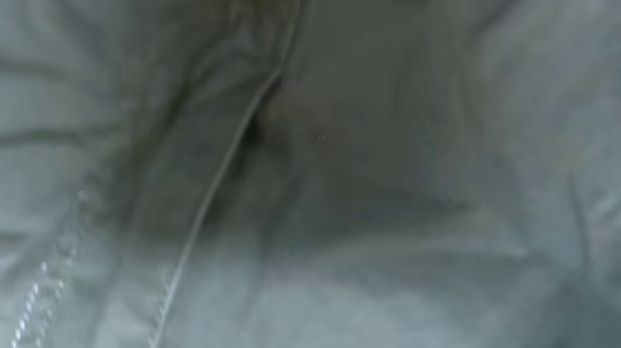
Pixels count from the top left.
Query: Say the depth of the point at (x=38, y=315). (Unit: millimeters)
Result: Around 199 millimeters
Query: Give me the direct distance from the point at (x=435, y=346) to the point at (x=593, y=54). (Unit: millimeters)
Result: Around 88 millimeters
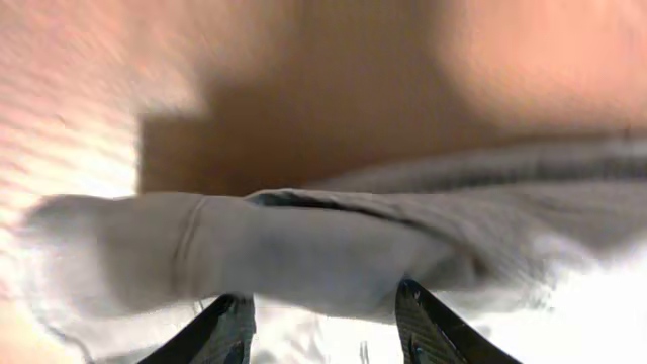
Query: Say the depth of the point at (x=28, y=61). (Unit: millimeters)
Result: Around 102 millimeters
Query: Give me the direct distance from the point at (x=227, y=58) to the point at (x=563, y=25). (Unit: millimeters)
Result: Around 147 millimeters
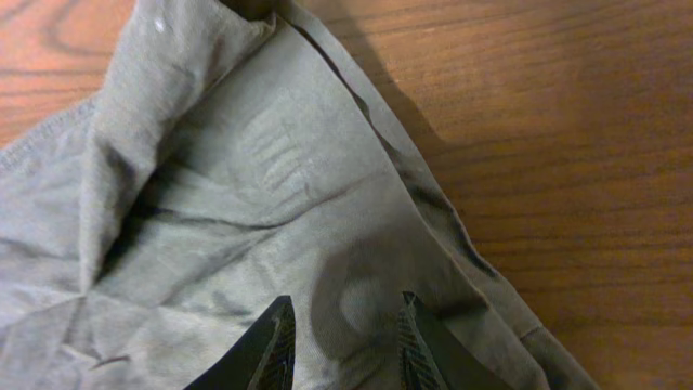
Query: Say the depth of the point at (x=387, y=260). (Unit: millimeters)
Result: Around 147 millimeters
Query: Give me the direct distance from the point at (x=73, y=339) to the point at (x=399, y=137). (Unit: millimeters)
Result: Around 210 millimeters
